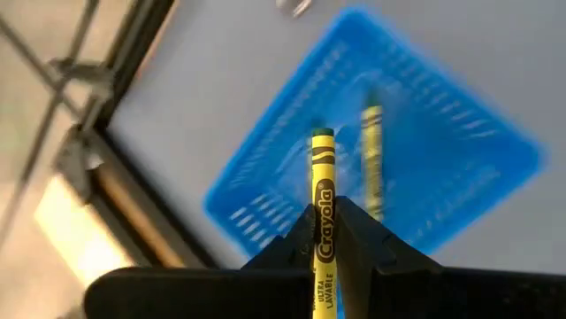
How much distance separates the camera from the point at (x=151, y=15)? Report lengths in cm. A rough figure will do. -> About 24 cm
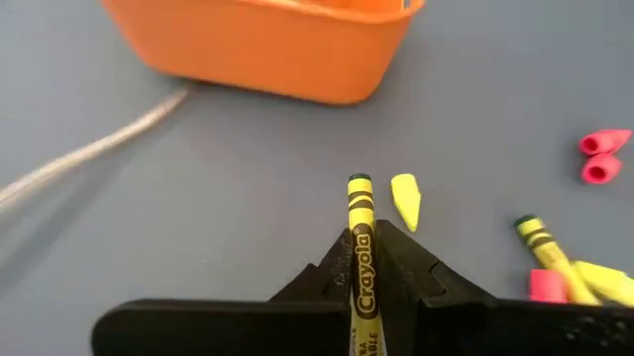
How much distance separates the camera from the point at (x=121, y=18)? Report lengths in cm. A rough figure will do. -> About 14 cm
